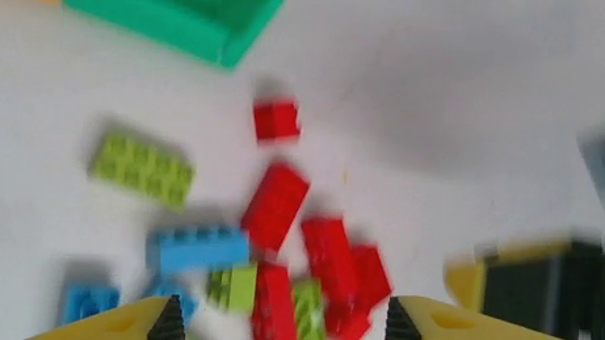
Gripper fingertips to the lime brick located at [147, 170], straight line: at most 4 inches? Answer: Nope.
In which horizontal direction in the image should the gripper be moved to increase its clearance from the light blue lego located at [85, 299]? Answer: right
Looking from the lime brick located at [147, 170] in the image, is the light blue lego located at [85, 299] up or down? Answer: down
